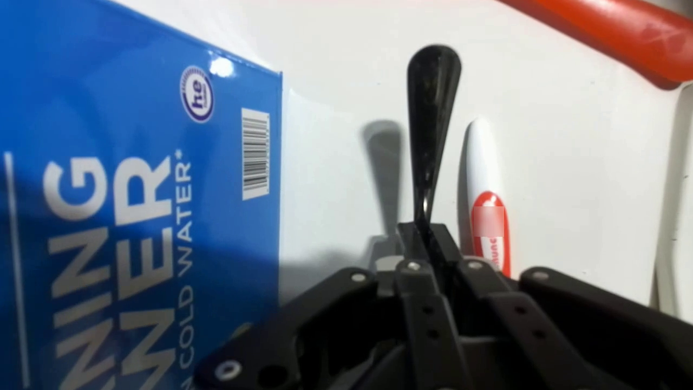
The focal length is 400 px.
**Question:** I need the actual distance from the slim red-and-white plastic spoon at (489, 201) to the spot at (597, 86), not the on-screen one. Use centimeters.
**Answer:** 7.1

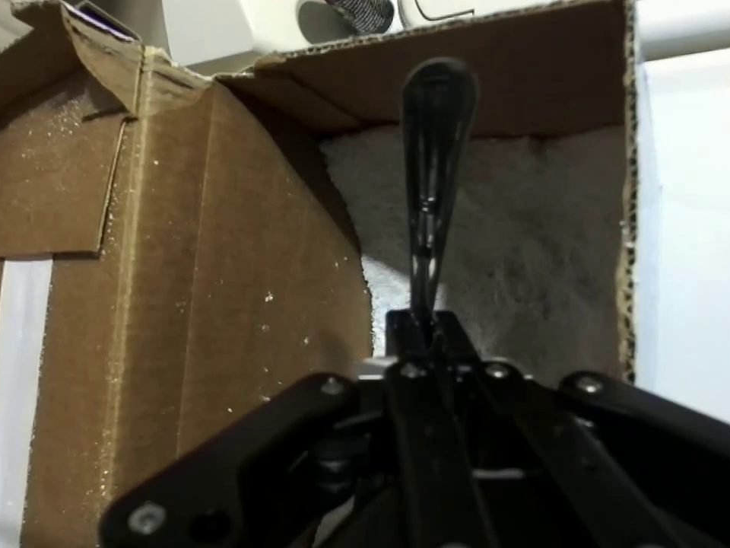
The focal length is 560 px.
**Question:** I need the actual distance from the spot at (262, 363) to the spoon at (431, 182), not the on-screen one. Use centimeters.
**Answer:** 14.6

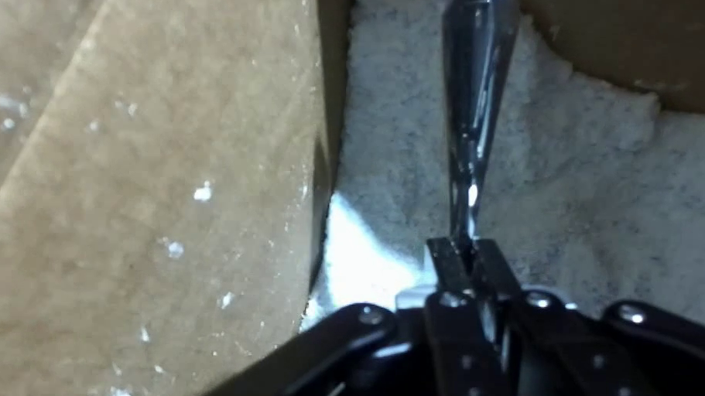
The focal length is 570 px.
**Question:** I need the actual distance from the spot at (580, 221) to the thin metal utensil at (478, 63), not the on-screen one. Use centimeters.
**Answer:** 9.6

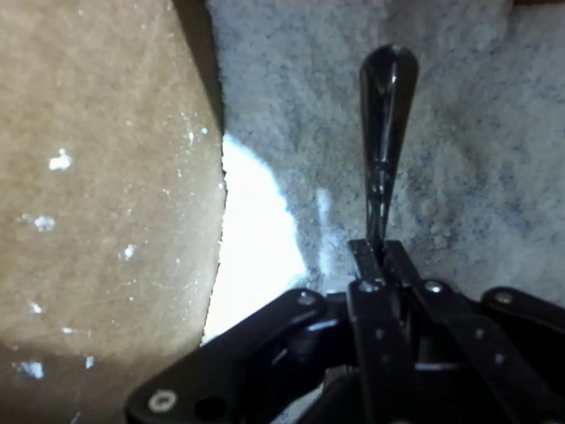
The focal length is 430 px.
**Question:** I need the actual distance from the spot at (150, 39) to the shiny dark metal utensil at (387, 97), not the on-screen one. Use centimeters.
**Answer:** 7.6

